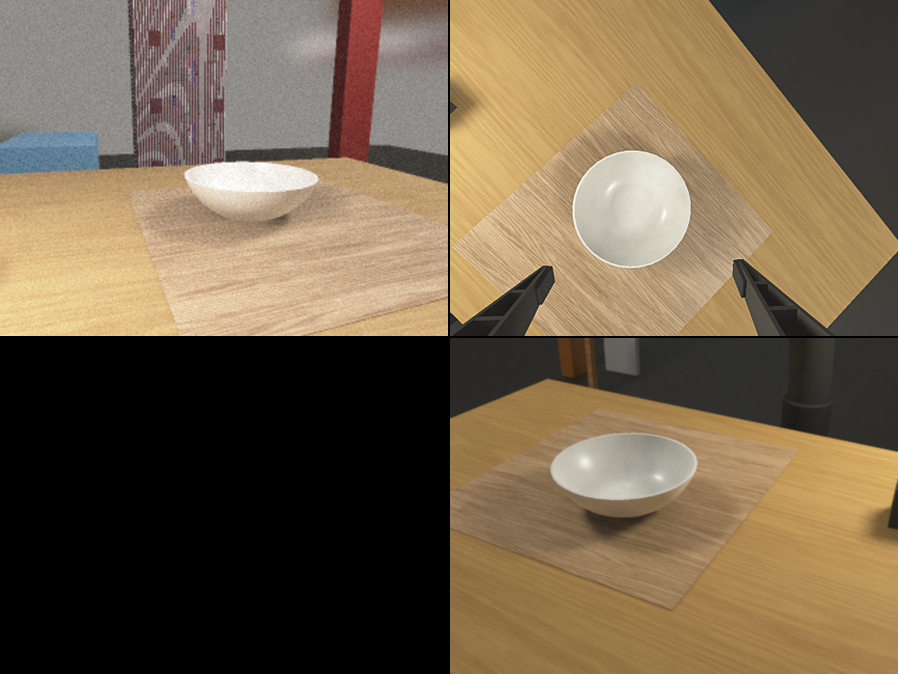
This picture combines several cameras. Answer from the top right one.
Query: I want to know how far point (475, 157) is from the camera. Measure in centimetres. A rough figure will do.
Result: 42 cm
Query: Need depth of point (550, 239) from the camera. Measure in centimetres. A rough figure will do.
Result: 44 cm
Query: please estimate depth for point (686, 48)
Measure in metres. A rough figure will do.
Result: 0.49 m
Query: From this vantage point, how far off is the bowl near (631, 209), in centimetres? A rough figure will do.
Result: 46 cm
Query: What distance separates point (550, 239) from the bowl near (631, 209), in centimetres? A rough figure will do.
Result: 15 cm
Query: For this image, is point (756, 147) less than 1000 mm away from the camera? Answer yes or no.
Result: yes
